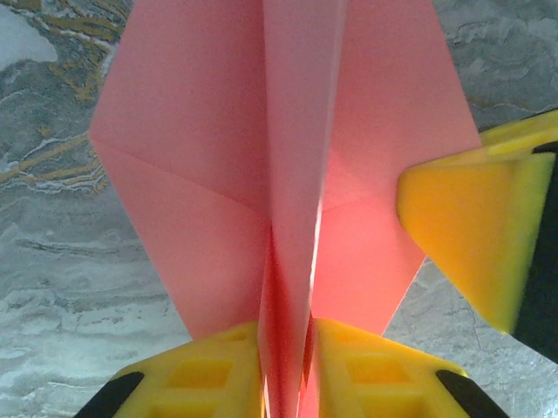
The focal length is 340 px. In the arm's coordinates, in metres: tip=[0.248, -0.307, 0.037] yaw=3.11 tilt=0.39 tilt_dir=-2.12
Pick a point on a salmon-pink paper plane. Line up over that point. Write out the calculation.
Salmon-pink paper plane: at (193, 131)
Where the gripper would land: (288, 338)
Gap right in the image ≈ -0.025 m
Gap up in the image ≈ 0.057 m
Image right, in the arm's axes = (cos(yaw), sin(yaw)) = (cos(3.11), sin(3.11)) = (-1.000, 0.032)
Image up, in the arm's axes = (-sin(yaw), cos(yaw)) = (-0.032, -1.000)
Move = gap right × image right + gap up × image up = -0.025 × (-1.000, 0.032) + 0.057 × (-0.032, -1.000) = (0.023, -0.058) m
Goal = tip + move = (0.248, -0.307) + (0.023, -0.058) = (0.271, -0.365) m
Distance to move = √(0.023² + (-0.058)²) = 0.062 m
Lined up before the move (within 0.02 m)? 0.062 ≥ 0.02, so no
